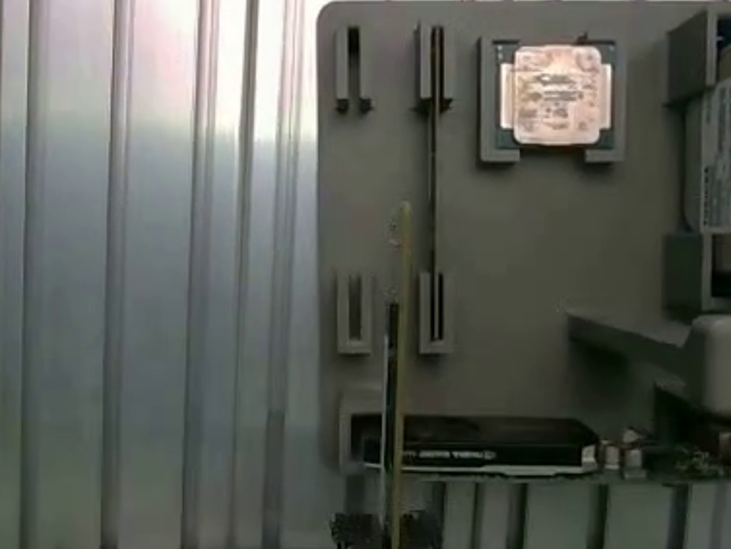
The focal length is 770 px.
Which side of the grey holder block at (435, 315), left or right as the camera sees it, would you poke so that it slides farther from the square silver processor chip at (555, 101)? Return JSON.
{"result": "right"}
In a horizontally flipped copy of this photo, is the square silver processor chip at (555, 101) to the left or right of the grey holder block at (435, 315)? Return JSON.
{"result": "left"}
